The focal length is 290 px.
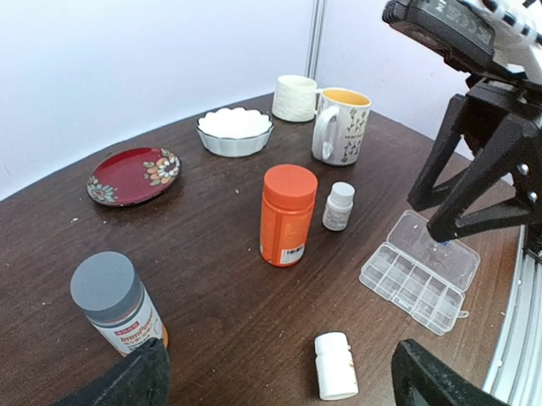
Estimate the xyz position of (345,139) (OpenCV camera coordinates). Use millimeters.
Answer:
(109, -119, 453)

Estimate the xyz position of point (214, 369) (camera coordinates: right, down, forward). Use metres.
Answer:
(-0.059, 0.145, 0.230)

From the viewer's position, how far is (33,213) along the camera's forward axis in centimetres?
34.6

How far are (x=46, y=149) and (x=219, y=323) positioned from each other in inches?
19.01

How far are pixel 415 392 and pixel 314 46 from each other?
0.94m

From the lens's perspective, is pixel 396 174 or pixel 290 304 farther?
pixel 396 174

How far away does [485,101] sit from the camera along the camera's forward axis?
126 mm

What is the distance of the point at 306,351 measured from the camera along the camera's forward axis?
0.826 ft

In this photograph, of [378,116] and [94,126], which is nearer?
[94,126]

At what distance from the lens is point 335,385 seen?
201 millimetres

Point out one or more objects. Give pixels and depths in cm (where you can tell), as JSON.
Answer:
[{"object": "white bowl", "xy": [235, 132]}, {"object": "small upright white bottle", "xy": [339, 206], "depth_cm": 34.9}, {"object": "orange bottle", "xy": [287, 215], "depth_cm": 26.9}]

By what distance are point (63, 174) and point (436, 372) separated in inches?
22.96

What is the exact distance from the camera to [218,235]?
354mm

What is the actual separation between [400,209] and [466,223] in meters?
0.30

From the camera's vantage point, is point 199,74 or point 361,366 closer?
point 361,366

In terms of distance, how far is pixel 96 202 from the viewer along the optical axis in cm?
37.9

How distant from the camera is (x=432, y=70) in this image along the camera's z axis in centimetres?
61.5

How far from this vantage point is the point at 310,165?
1.613 feet
